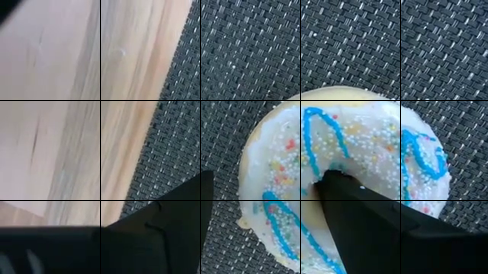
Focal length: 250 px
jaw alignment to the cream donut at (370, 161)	0.038 m right / 0.015 m up.
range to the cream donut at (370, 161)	0.095 m.
